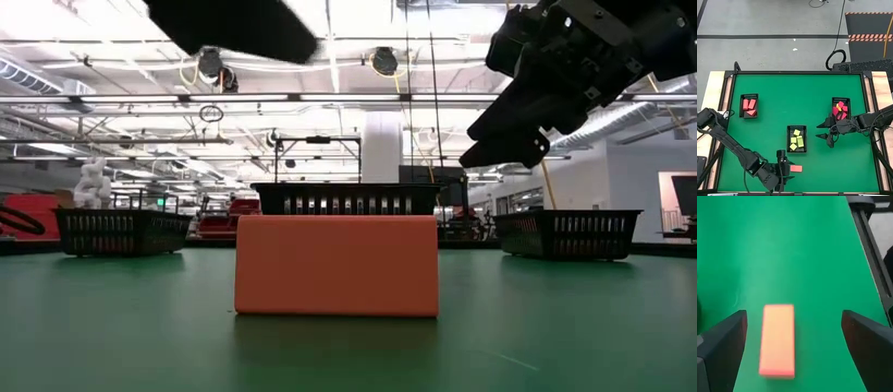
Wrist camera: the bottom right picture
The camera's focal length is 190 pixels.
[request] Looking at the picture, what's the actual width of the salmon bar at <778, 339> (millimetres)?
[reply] About 30 mm across.
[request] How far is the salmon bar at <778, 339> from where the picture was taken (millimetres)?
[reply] Its depth is about 172 mm.
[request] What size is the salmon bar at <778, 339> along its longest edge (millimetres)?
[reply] Looks like 65 mm.
